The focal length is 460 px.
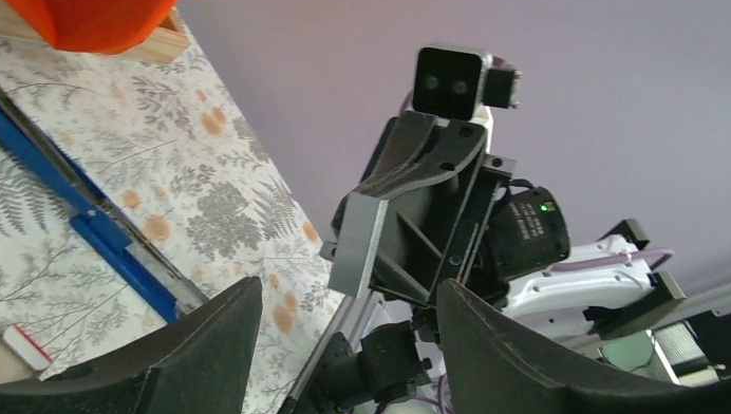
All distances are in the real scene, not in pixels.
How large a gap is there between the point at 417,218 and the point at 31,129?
0.343 metres

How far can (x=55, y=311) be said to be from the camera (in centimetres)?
34.0

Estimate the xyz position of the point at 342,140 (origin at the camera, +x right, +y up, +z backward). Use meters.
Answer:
(-0.041, 0.116, -0.813)

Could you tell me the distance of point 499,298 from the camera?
352mm

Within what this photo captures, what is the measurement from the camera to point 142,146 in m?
0.518

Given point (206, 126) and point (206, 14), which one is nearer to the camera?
point (206, 126)

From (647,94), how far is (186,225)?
690 millimetres

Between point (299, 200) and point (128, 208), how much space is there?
41.9 cm

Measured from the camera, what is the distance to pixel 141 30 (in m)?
0.406

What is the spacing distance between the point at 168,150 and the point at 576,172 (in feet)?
2.039

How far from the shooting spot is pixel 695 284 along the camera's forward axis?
0.769 meters

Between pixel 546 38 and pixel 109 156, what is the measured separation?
2.066ft

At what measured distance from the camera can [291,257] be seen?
2.248 ft

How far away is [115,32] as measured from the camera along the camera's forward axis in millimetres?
412

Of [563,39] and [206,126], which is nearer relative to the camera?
[206,126]

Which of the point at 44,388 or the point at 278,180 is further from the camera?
the point at 278,180

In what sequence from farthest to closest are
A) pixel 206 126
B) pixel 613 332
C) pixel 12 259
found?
pixel 206 126 → pixel 613 332 → pixel 12 259

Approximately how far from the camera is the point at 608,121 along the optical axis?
0.724 metres

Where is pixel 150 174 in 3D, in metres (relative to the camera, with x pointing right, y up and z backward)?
(-0.243, 0.036, -0.507)

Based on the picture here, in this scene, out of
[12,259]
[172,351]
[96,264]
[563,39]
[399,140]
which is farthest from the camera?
[563,39]

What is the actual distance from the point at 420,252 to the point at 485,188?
0.207 ft

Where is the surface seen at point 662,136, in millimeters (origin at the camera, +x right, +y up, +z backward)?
(463, 109, -716)

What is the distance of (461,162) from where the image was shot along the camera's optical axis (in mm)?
230
